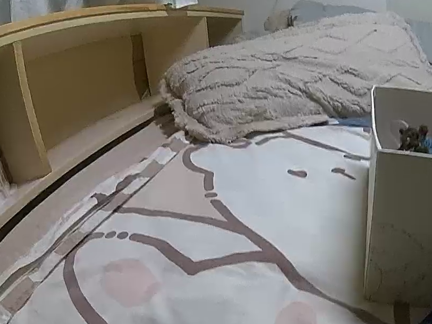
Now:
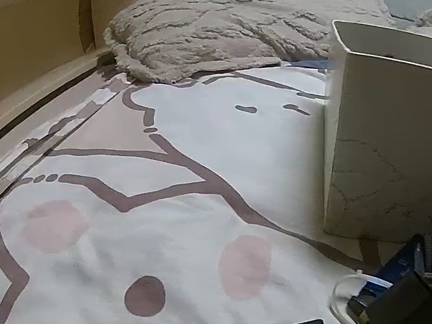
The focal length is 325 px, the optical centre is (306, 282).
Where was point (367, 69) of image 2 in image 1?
[396, 166]
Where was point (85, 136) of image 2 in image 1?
[150, 196]
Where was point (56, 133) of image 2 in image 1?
[123, 190]
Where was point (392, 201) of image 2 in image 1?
[420, 273]
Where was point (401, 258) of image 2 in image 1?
[428, 323]
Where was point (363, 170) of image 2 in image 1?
[395, 248]
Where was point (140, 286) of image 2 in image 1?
out of view
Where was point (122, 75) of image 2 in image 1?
[181, 134]
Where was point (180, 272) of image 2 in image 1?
out of view
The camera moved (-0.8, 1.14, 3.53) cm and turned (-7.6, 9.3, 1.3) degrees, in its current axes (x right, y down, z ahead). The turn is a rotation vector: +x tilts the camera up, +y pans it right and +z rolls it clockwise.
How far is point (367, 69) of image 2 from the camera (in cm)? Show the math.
Same point in image 1: (396, 166)
Lens distortion: too large to triangulate
Depth by eye ≈ 12.4 cm
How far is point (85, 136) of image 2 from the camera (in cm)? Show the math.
Same point in image 1: (150, 196)
Lens distortion: too large to triangulate
Depth by eye ≈ 23.2 cm
